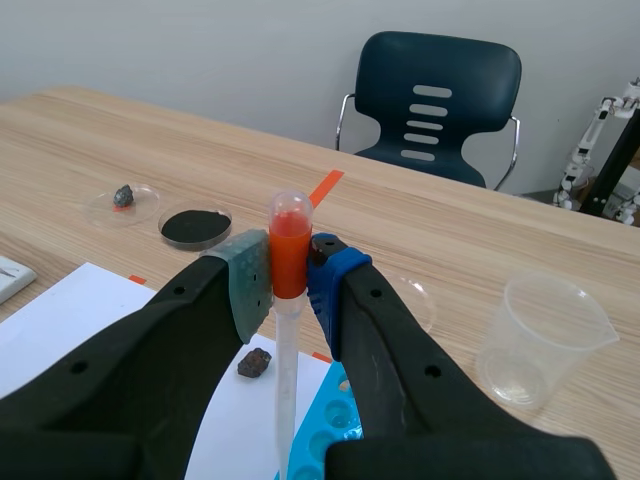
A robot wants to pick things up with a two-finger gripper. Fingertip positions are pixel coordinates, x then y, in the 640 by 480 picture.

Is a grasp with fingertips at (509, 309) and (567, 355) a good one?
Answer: No

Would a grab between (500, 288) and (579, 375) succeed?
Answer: Yes

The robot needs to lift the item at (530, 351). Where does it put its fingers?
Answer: [[490, 304], [605, 362]]

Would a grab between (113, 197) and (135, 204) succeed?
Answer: Yes

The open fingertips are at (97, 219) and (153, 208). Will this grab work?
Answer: No

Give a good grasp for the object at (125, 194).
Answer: [[97, 205], [151, 196]]

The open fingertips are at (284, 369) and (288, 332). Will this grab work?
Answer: No

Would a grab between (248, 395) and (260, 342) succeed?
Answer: Yes

